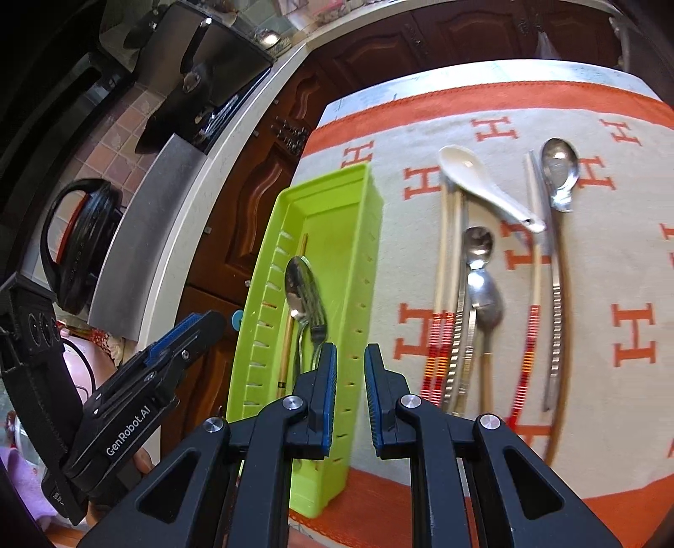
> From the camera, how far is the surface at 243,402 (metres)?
About 0.221 m.
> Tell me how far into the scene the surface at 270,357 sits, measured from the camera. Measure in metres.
About 0.252 m from the camera.
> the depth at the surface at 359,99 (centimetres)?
Somewhere near 37.7 cm.
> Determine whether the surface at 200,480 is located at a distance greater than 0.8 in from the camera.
yes
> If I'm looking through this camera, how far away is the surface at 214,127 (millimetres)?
Maybe 520 mm.
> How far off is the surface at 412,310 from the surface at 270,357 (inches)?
Around 5.9 in.
